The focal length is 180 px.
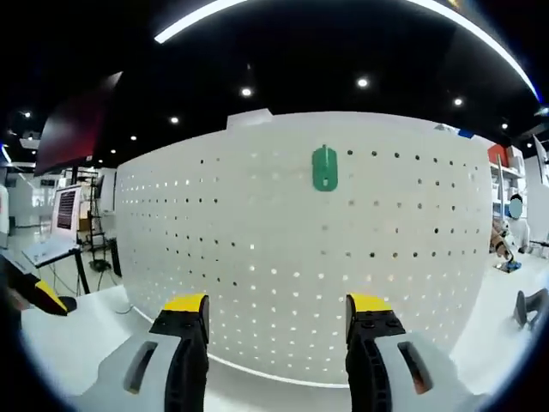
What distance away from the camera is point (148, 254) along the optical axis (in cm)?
26.9

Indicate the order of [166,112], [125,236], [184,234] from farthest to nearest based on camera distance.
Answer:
[166,112] → [125,236] → [184,234]

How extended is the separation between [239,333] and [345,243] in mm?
192

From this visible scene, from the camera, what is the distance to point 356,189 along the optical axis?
167mm

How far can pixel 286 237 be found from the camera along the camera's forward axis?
0.19m

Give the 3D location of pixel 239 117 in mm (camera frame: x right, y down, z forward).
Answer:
(-623, -1584, 2680)

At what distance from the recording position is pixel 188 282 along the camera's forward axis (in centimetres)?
23.8

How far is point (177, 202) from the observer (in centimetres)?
23.7

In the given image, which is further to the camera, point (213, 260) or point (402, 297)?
point (213, 260)

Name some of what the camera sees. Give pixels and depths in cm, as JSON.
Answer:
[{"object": "small green plate", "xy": [323, 168], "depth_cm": 17.5}]

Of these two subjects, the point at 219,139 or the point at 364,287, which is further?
the point at 219,139

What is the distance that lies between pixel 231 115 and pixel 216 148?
318.1cm

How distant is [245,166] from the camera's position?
201 millimetres

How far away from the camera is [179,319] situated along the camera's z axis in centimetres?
6.7

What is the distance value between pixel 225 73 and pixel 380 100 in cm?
239.2

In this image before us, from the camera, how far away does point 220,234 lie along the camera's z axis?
0.703 feet

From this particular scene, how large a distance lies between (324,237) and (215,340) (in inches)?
9.52

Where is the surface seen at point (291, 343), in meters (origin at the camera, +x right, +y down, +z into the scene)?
(0.018, 0.172, 0.193)
